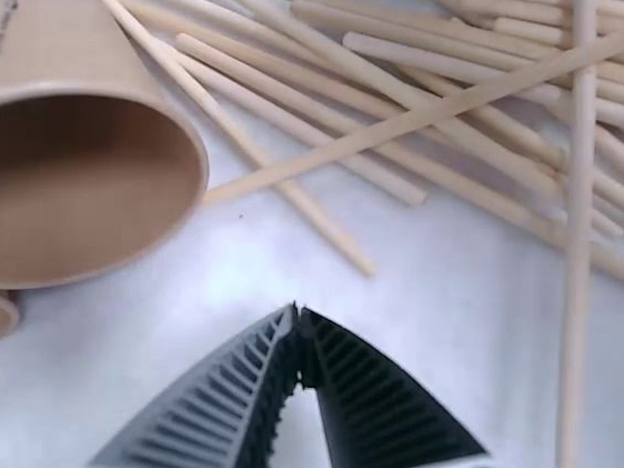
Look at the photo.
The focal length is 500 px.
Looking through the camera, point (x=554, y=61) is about 14.2 cm away.
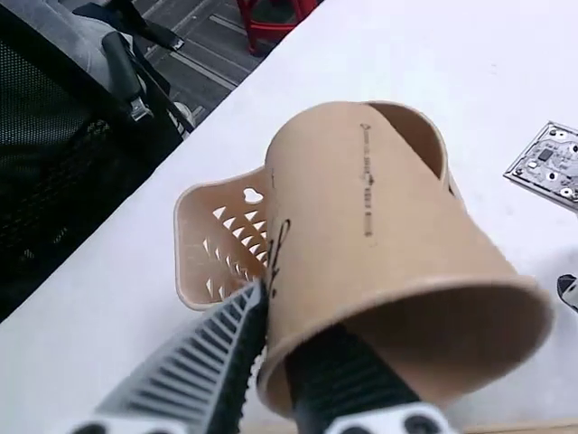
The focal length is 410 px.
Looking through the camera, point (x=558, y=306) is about 29.7 cm away.
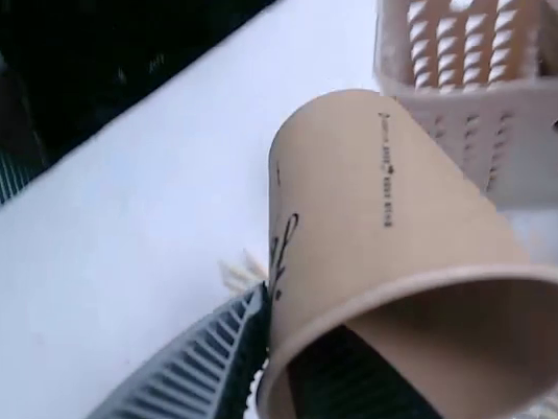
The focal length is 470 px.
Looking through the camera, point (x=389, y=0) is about 23.8 cm away.
